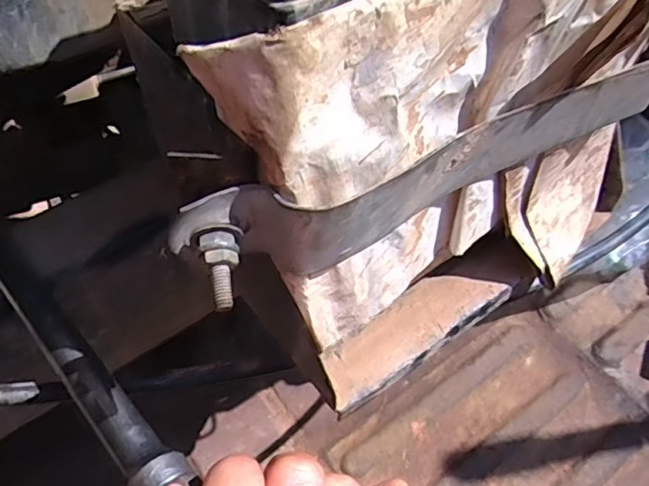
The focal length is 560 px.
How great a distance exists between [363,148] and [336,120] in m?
0.014

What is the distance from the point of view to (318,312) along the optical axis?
19.9 cm

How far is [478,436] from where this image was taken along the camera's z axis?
587 millimetres

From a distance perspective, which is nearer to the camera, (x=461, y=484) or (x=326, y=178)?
(x=326, y=178)

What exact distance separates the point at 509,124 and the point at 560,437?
1.652ft

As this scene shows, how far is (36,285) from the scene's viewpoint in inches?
10.09

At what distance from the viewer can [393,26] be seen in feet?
0.492

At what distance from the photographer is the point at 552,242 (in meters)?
0.269

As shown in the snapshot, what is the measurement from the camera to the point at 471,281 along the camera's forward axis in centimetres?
27.5

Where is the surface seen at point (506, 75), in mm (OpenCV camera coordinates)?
(61, -56, 187)

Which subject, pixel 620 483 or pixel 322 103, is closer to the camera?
pixel 322 103

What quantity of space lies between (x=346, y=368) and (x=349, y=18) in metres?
0.152

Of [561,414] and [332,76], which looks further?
[561,414]

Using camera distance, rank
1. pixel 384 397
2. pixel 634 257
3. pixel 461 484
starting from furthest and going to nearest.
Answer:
pixel 634 257, pixel 384 397, pixel 461 484

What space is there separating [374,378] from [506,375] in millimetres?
437

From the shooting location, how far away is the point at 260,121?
0.492 ft

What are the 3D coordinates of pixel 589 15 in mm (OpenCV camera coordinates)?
(94, -81, 197)

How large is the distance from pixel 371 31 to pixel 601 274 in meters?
0.661

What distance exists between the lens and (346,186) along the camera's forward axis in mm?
168

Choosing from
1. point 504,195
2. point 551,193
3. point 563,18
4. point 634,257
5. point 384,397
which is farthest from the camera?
point 634,257

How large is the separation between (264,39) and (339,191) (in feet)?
0.162

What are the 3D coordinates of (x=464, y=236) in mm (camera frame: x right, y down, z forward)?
(58, -3, 229)

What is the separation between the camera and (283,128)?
0.150m
